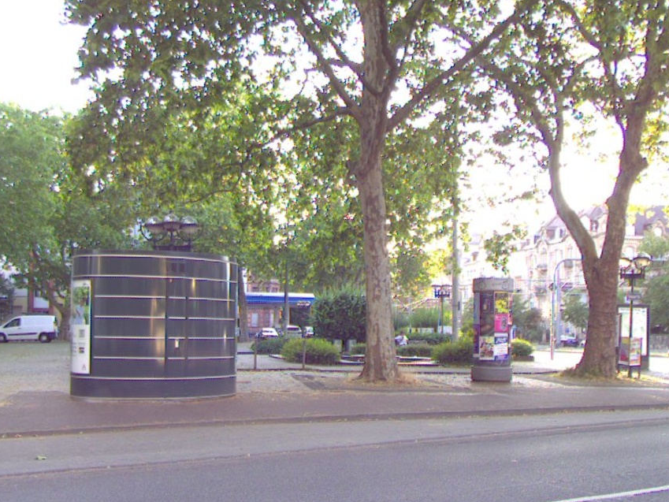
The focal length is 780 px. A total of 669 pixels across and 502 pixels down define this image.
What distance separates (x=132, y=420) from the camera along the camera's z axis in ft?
40.2

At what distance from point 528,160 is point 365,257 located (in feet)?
38.3

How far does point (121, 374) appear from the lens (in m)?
14.0

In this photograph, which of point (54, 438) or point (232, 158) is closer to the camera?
point (54, 438)

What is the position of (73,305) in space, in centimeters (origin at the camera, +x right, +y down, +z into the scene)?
(-496, 98, 1432)

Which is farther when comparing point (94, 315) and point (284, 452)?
point (94, 315)

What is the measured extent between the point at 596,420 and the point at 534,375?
8836 millimetres

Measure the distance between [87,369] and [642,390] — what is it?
12394 millimetres

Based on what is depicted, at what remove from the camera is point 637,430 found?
1250 centimetres

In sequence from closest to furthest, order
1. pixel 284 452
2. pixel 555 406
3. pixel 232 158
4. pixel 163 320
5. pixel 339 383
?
pixel 284 452, pixel 163 320, pixel 555 406, pixel 339 383, pixel 232 158

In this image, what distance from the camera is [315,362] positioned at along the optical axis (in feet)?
79.2

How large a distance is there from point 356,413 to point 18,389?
21.9 feet

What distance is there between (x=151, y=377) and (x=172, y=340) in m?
0.77

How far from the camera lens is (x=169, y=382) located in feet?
47.1

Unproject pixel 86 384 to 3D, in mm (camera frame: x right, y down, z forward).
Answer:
(-4645, 2376, 14012)

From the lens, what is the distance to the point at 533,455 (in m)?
9.65

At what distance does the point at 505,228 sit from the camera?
104ft

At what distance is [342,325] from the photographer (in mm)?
39430

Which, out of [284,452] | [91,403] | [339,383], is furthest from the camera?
[339,383]

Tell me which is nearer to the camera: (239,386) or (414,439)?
(414,439)

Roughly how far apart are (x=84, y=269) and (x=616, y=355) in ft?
60.2

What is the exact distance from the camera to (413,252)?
60648 mm

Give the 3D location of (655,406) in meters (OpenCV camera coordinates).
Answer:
(6.51, 3.07, 16.22)
